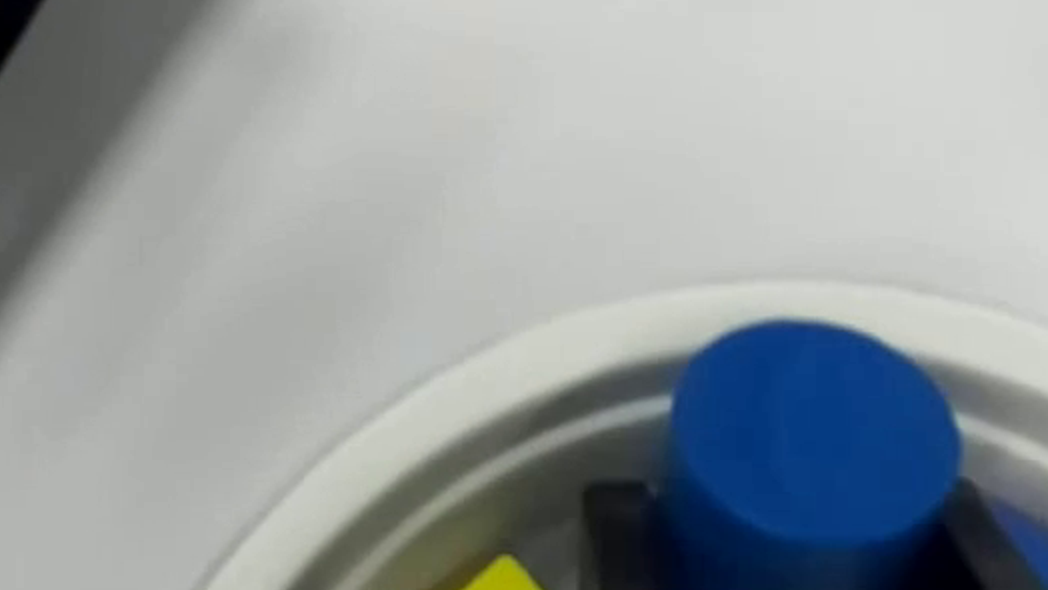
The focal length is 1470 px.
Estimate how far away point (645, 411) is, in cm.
19.9
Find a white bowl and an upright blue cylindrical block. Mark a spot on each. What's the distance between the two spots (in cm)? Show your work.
White bowl: at (415, 443), depth ≈ 19.3 cm
Upright blue cylindrical block: at (811, 443), depth ≈ 15.6 cm
Difference across the image ≈ 4.5 cm
Depth difference = 19.3 - 15.6 = 3.7 cm
Distance = √(difference across the image² + depth difference²) = √(4.5² + 3.7²) = 5.8 cm
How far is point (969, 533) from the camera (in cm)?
15.2
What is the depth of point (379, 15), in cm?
21.0
